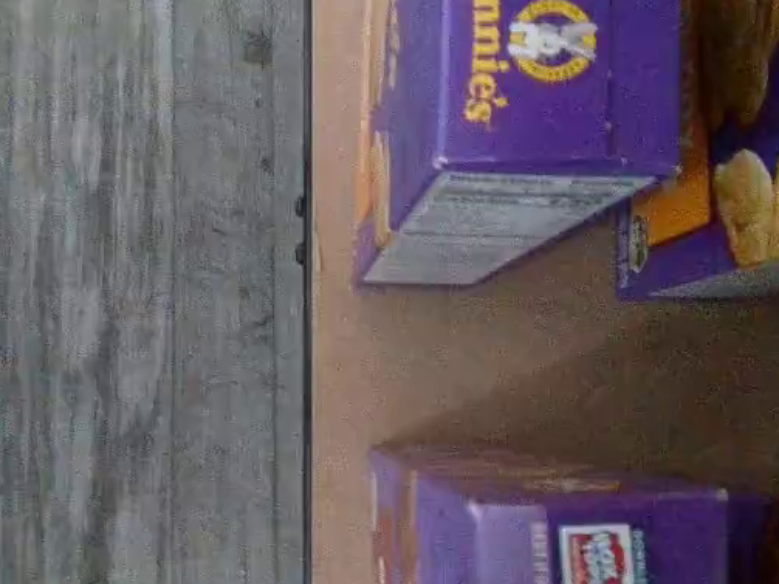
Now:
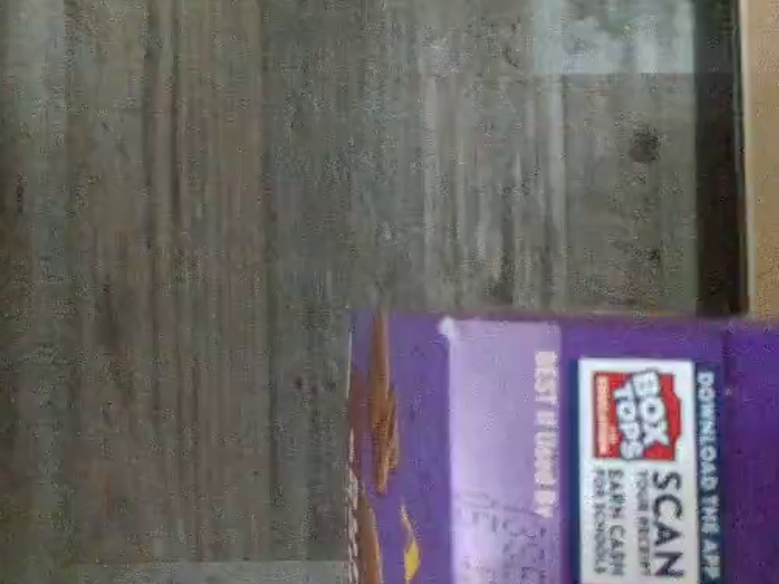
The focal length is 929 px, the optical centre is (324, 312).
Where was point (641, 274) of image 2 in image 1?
[252, 185]
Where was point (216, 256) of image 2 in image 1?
out of view
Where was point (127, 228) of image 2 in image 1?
out of view
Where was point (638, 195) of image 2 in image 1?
[251, 97]
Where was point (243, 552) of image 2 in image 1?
out of view
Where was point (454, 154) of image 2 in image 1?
[50, 49]
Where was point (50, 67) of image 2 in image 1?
out of view
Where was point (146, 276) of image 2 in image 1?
out of view
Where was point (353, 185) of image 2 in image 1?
out of view
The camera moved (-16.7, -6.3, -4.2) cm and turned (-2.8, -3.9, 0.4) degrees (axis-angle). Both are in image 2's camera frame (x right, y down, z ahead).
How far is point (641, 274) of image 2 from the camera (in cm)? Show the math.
Same point in image 1: (252, 185)
Lens distortion: small
Without the rotation = (252, 185) rotated by (2.8, 3.9, -0.4) degrees = (314, 139)
Parallax in x = 314 - 641 = -327 px
Pixels from centre = 314 - 324 = -10 px
Depth = (focal length × move right - pixels from centre × move ahead) / parallax = (929 × (-16.7) - (-10) × (-4.2)) / (-327) = (-15514.3 - 42) / (-327) = -15556.3 / (-327) = 47.6 cm
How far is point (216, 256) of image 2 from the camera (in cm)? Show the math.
Same point in image 1: out of view, so can't triangulate
Estimated depth ≈ 48.4 cm
